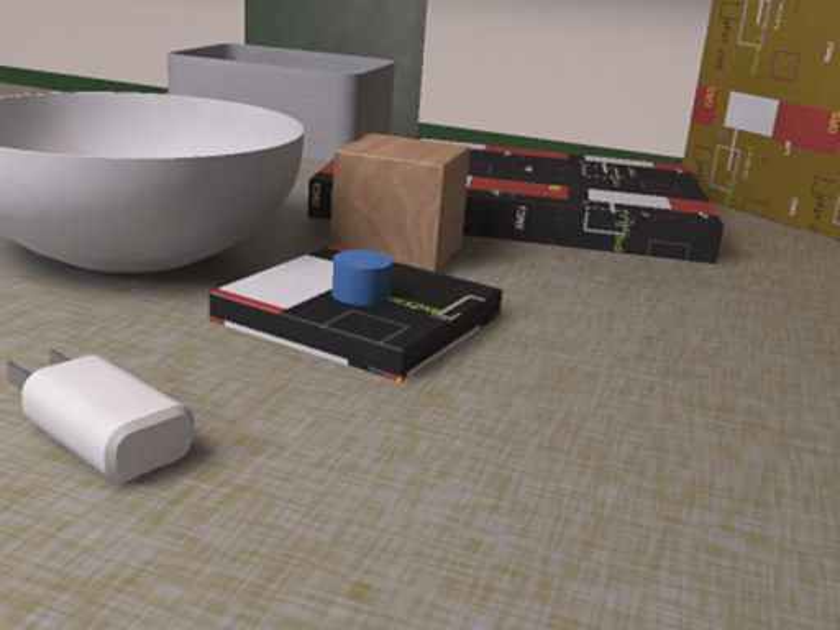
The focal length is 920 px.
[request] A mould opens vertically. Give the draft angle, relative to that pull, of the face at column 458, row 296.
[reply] 90 degrees
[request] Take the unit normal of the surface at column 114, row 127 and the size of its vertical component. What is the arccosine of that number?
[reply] 78 degrees
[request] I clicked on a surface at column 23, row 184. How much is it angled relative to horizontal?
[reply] 83 degrees
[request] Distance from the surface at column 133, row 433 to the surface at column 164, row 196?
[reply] 123 millimetres
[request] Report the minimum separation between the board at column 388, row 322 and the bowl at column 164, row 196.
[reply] 20 millimetres
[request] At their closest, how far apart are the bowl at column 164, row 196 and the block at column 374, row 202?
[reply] 13 millimetres
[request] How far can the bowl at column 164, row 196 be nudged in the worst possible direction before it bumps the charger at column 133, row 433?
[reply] 67 millimetres
